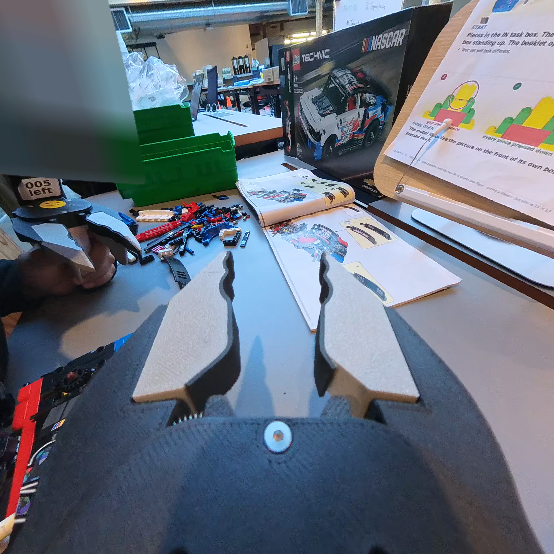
### Is point 90,252 farther from the camera than the paper stand at 479,120, or is it the other way around?
Point 90,252.

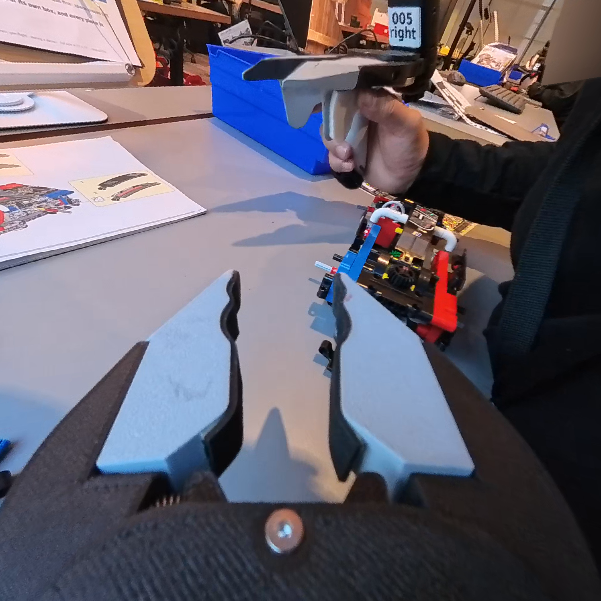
### Is point 540,148 farther from the camera than the blue bin at 257,103, or is it the other way around?
The blue bin at 257,103.

